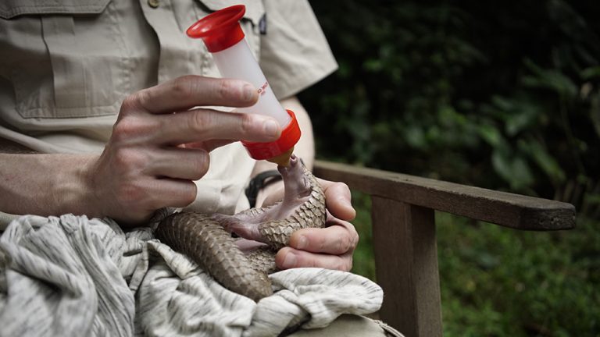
camera-to-syringe distance = 20.4 in
size winner the red syringe cap near (276,144) or the syringe = the syringe
